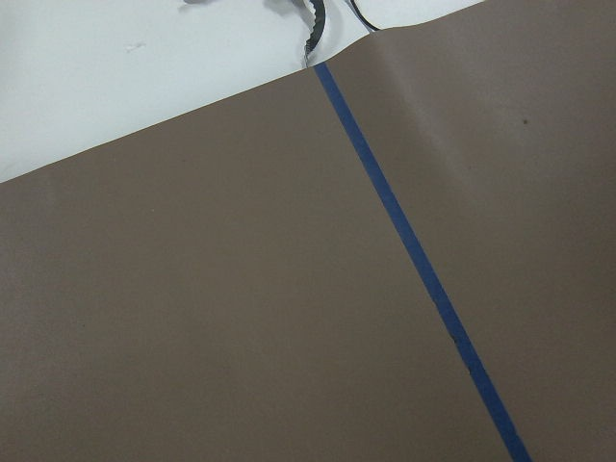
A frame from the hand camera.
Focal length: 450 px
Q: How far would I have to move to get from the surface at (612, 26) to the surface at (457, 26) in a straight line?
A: 4.9 in
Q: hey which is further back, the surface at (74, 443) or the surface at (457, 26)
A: The surface at (457, 26)
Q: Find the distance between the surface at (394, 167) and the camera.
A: 13.2 in
